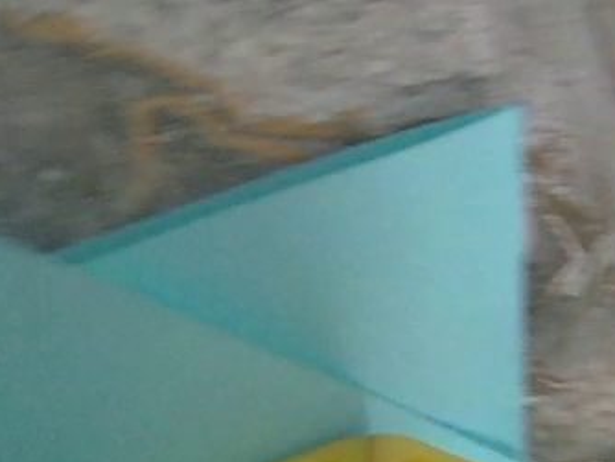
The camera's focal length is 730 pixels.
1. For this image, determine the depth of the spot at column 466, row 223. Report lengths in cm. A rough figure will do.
Roughly 10 centimeters from the viewpoint.
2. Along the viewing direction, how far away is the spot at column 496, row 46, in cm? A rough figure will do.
10 centimeters from the camera.
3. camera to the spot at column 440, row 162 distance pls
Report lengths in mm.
93 millimeters or so.
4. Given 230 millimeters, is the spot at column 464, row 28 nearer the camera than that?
Yes
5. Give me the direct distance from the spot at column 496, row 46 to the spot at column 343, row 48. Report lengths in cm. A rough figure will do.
Around 3 centimeters, point to point.
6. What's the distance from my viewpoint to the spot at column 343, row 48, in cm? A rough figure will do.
Around 8 centimeters.
